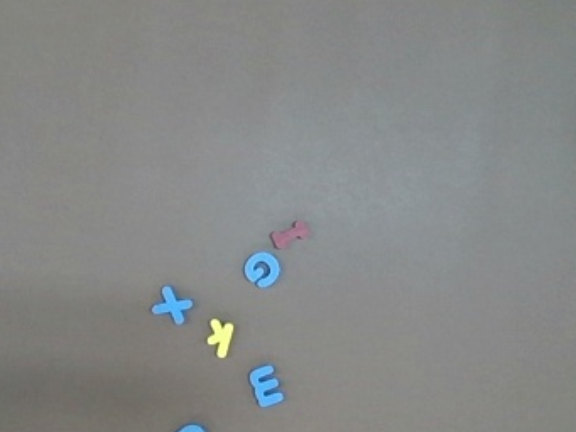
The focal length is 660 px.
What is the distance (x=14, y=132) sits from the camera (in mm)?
596

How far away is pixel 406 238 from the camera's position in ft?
2.052

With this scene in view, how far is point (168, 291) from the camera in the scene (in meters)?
0.603

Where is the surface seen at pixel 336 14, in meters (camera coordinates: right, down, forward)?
(0.044, -0.185, 0.623)

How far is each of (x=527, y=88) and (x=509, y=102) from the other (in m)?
0.021

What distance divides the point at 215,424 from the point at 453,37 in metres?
0.425

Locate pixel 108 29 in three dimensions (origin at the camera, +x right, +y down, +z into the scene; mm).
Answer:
(-166, -173, 605)

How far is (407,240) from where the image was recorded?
2.052 feet

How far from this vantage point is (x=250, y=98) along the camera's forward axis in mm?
615

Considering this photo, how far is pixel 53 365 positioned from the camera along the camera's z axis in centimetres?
59.5

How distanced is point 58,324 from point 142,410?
0.376ft

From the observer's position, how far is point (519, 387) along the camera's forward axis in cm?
63.2

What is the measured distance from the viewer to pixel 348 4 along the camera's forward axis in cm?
62.4

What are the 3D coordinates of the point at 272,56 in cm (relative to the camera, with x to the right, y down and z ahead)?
(-1.5, -14.7, 61.7)

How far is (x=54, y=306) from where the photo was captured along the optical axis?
596mm

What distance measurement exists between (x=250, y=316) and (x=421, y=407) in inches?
7.25

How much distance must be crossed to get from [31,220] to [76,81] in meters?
0.136

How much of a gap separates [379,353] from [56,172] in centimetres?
34.8
